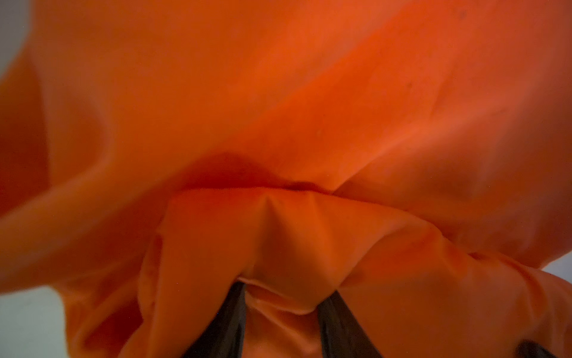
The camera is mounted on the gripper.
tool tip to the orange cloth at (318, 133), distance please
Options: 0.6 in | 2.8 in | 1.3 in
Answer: 2.8 in
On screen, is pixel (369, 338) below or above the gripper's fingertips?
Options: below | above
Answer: below
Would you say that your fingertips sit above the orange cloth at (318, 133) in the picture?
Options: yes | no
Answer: no
